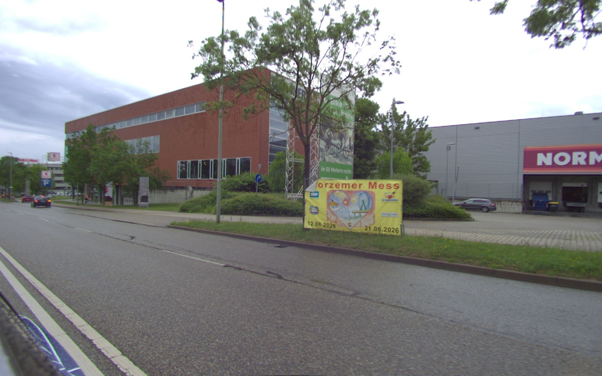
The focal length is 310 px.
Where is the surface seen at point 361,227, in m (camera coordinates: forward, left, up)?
(10.50, -2.17, -1.34)

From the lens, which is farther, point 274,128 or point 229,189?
point 274,128

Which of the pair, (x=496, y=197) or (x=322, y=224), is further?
(x=496, y=197)

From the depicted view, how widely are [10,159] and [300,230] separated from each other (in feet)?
291

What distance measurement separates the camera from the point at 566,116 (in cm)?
4071

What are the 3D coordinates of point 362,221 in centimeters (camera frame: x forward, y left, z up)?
(1041, -219, -114)

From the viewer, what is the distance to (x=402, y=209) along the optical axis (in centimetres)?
994

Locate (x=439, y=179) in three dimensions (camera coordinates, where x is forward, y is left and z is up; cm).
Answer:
(4980, -2279, 114)

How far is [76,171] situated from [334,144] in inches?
1541

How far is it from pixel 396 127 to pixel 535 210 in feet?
91.4

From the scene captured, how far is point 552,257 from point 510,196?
148ft

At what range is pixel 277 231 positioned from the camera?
1168 cm

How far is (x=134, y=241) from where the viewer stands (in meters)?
10.9

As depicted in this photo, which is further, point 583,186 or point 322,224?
point 583,186

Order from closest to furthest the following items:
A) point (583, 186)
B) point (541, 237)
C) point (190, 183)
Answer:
point (541, 237) → point (190, 183) → point (583, 186)

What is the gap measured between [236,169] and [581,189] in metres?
56.3

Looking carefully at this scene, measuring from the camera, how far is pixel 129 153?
35010 mm

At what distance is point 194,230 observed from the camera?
1385 centimetres

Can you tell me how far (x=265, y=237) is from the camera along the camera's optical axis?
1115cm

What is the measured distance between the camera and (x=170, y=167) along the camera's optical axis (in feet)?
152

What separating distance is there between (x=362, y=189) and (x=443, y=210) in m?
10.1

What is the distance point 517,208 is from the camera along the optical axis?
3864cm

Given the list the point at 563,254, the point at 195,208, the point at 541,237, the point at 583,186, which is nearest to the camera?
the point at 563,254
